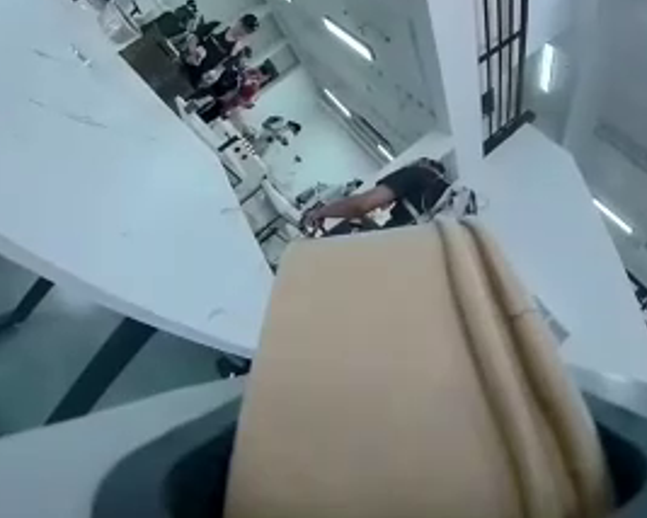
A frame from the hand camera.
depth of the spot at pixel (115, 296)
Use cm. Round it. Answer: approx. 31 cm
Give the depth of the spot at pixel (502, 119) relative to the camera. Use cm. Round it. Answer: approx. 448 cm
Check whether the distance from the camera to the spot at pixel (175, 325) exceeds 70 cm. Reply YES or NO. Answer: NO
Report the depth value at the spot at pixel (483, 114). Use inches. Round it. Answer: approx. 162 in
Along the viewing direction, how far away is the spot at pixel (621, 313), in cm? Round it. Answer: approx. 332 cm
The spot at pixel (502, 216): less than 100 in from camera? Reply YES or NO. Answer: NO
